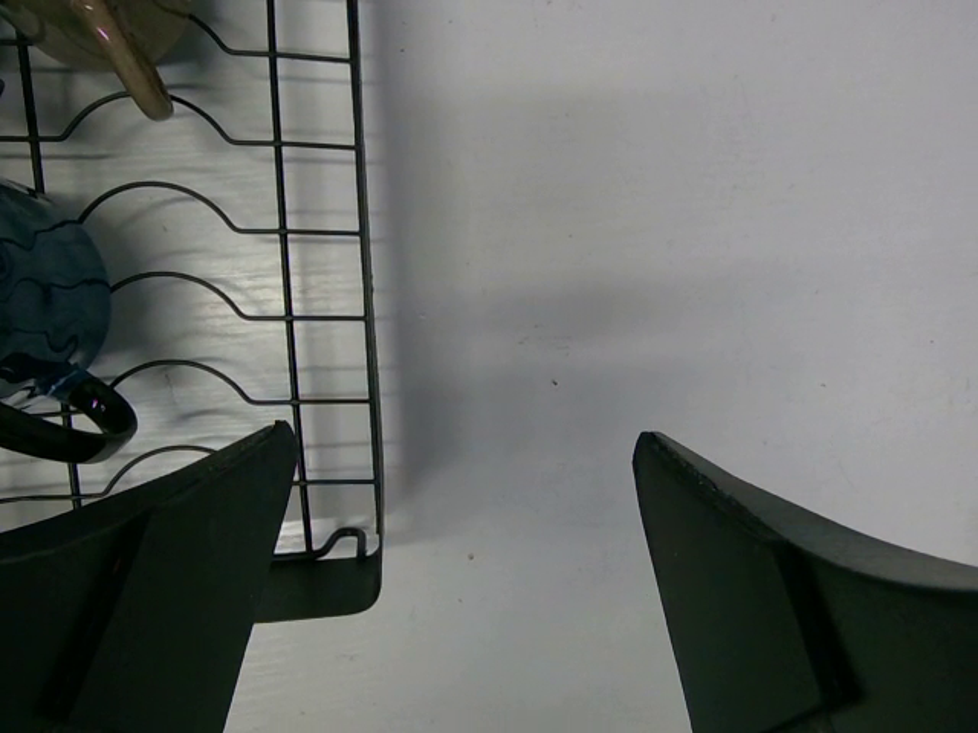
Q: Give the straight-line distance between the dark blue mug @ (x=55, y=304) and the tool tip.
A: 0.154m.
Q: Is my end effector aligned on the tan handled cup @ (x=124, y=37) inside 0.05m? Yes or no?
A: No.
Q: What's the camera's distance to the tan handled cup @ (x=124, y=37)?
A: 0.198m.
